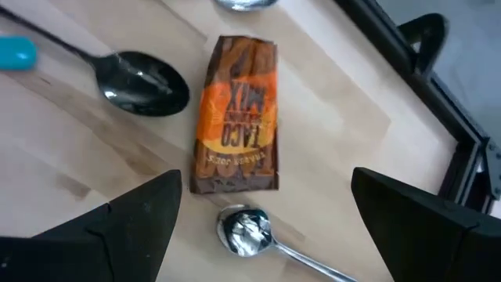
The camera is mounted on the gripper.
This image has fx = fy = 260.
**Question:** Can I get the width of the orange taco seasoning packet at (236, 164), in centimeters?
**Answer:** That'd be about 6.3 centimeters.

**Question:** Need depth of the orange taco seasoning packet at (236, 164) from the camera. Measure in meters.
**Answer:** Approximately 0.212 meters.

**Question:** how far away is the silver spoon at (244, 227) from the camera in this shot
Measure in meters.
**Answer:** Its depth is about 0.205 meters.

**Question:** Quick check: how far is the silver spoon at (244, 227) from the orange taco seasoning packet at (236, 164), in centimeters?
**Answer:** That's roughly 5.1 centimeters.

